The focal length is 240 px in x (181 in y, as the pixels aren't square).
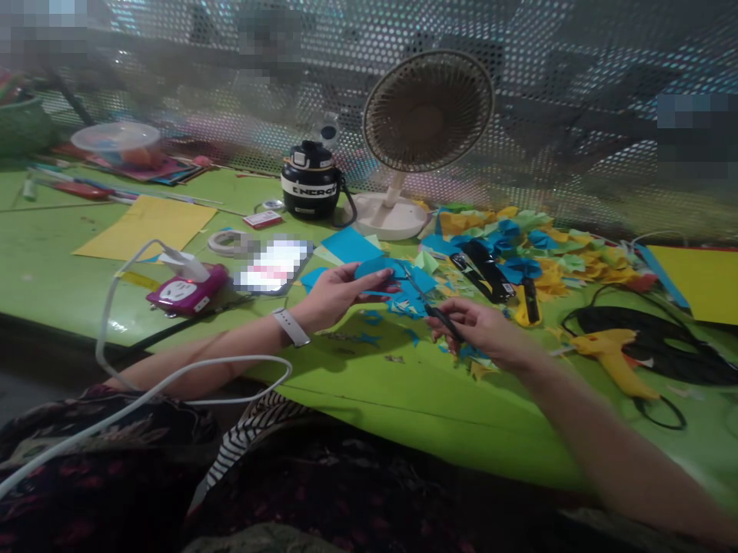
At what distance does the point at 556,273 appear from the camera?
1.632 feet

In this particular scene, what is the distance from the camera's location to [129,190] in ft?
1.52

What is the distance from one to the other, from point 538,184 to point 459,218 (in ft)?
1.48

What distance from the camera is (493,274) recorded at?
43.8cm

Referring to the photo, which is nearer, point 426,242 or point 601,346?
point 601,346

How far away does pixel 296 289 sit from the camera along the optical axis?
373mm

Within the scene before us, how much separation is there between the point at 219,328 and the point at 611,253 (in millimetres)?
734

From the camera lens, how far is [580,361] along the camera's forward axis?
381 mm

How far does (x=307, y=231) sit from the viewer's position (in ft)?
1.60

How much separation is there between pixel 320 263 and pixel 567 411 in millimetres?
386

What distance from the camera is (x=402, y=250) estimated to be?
501 mm

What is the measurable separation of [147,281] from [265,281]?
191 millimetres

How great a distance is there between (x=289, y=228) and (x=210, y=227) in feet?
0.50

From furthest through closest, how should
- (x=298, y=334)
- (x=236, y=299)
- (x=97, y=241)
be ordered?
(x=97, y=241)
(x=236, y=299)
(x=298, y=334)

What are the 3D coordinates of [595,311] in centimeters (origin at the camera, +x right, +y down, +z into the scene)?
(39.4, 8.1, 46.6)

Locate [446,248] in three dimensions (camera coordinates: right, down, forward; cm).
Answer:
(15.9, -7.7, 52.2)

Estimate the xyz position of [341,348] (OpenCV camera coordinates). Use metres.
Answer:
(-0.038, 0.126, 0.314)

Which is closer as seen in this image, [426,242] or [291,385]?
[291,385]

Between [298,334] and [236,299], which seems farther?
[236,299]

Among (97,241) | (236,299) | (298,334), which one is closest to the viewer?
(298,334)

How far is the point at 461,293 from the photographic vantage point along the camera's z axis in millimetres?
435

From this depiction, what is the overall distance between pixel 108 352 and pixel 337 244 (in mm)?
386

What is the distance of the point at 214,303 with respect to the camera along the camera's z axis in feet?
1.05
